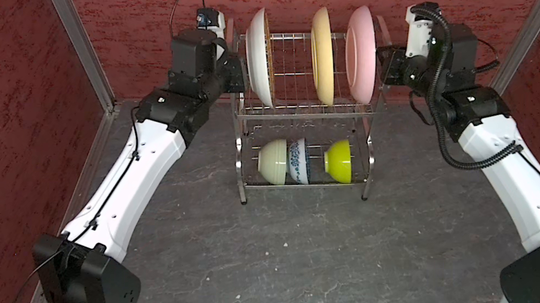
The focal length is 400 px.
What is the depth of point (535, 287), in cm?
47.0
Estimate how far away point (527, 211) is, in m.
0.485
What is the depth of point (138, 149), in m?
0.511
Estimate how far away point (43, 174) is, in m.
0.942
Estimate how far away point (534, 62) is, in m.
1.057
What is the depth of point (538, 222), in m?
0.471
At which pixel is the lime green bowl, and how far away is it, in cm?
(338, 158), 93.5 cm
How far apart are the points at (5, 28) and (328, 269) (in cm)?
85.4
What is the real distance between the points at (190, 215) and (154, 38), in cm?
49.3
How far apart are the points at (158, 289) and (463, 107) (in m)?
0.719
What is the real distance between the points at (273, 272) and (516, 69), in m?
0.888
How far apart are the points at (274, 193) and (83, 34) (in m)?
0.665
